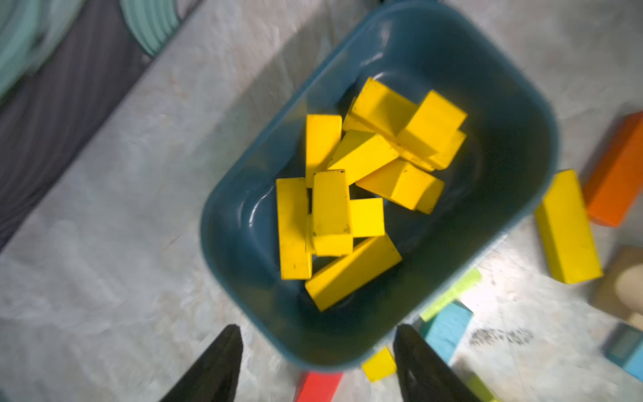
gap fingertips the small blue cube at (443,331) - 0.17 m
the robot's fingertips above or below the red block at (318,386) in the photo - above
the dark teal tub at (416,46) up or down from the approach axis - up
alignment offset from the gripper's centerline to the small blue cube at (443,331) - right 0.12 m and down 0.11 m
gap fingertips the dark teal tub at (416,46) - 0.20 m
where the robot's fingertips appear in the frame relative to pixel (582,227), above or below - below
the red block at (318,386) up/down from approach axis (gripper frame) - down 0.14 m
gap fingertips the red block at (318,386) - 0.15 m
